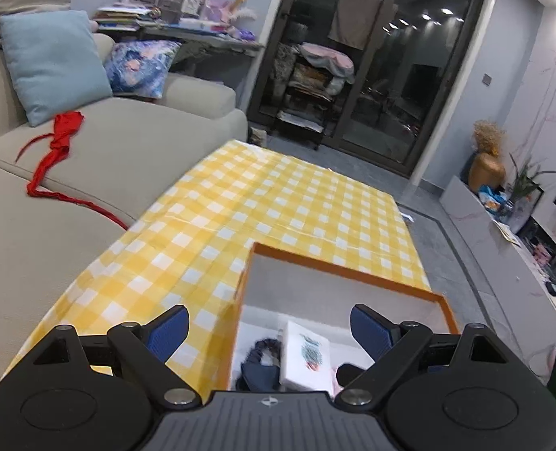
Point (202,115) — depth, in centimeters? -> Looks like 113.6 cm.
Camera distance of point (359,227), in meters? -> Close to 0.719 m.
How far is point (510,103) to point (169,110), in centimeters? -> 277.5 cm
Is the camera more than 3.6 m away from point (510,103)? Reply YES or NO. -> NO
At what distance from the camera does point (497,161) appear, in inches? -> The camera is 74.4 in from point (497,161).
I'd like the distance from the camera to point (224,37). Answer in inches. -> The depth is 48.9 in.
